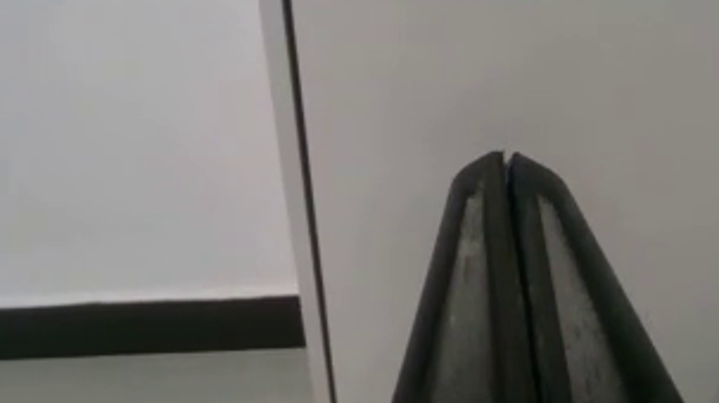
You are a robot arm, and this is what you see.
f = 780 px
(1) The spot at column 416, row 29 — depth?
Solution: about 30.8 cm
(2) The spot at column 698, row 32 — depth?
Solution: about 31.4 cm
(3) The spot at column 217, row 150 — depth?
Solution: about 70.9 cm
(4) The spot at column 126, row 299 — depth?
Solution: about 81.7 cm
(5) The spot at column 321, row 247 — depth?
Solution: about 37.4 cm
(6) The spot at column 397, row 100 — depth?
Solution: about 32.8 cm
